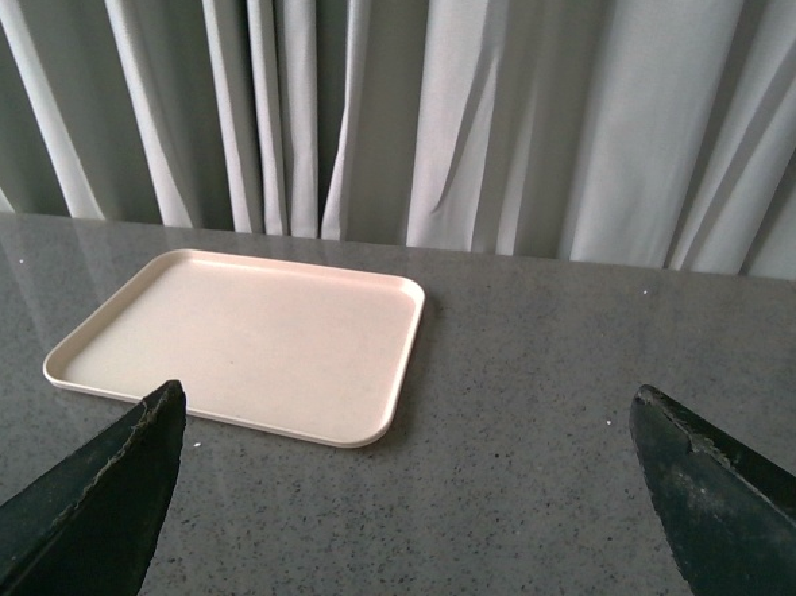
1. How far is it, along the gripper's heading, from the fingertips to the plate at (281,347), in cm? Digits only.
31.5
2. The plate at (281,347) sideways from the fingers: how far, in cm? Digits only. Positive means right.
-8.5
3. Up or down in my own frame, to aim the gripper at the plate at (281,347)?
down
